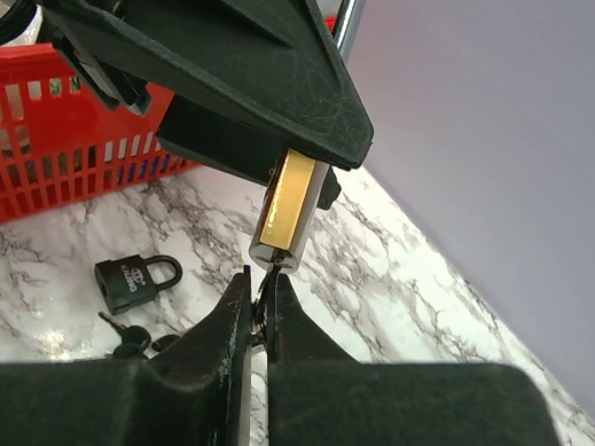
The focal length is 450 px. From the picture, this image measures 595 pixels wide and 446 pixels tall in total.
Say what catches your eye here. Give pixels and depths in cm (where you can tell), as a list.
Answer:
- padlock [288,210]: 12.1 cm
- small key [266,280]

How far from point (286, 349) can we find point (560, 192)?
55.4 centimetres

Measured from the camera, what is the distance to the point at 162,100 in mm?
435

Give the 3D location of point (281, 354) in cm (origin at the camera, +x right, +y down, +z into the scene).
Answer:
(-0.3, 2.4, 8.3)

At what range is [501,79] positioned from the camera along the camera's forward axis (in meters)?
0.54

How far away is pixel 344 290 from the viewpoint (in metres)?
0.59

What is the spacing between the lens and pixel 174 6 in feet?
0.38

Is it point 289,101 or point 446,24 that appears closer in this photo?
point 289,101

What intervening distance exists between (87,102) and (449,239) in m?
0.52

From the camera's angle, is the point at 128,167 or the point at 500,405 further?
the point at 128,167

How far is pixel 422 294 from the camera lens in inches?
24.94

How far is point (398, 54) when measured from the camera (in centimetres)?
62.7

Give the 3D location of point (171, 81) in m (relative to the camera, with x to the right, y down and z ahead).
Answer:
(-0.033, -0.037, 0.116)

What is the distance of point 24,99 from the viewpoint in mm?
338

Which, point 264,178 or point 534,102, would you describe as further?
point 534,102

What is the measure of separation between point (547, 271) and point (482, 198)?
12.3 centimetres

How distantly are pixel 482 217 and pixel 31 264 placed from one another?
22.11 inches

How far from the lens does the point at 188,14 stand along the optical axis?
0.12 metres
